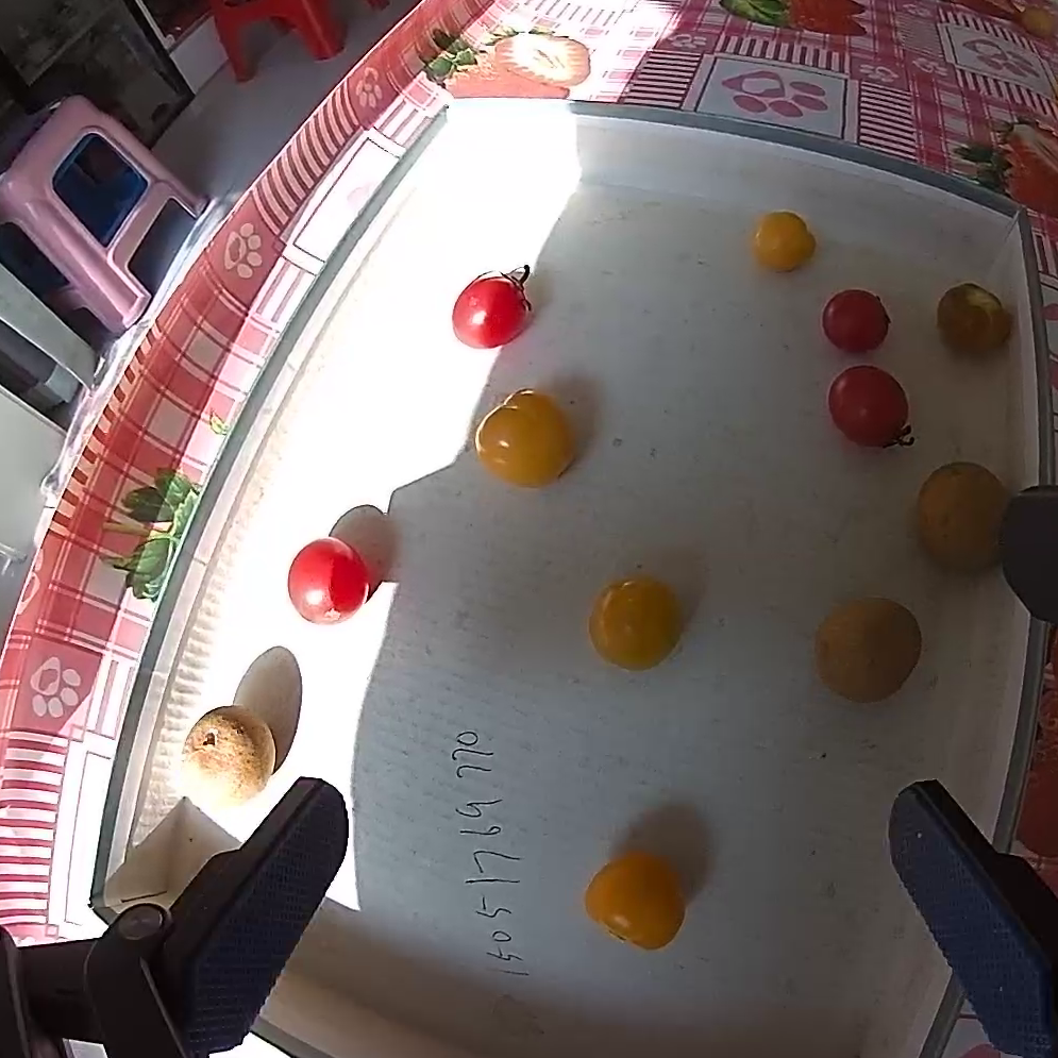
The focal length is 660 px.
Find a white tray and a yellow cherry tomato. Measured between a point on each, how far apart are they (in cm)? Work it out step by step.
White tray: pixel (759, 1056), depth ≈ 13.1 cm
Yellow cherry tomato: pixel (523, 441), depth ≈ 15.5 cm
Gap across the image ≈ 16.2 cm
Depth gap = 15.5 - 13.1 = 2.4 cm
Distance = √(gap across the image² + depth gap²) = √(16.2² + 2.4²) = 16.4 cm
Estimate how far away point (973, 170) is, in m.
0.206
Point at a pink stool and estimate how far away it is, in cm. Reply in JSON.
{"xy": [145, 178], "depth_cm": 88.0}
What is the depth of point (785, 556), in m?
0.163
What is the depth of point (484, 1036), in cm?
13.6
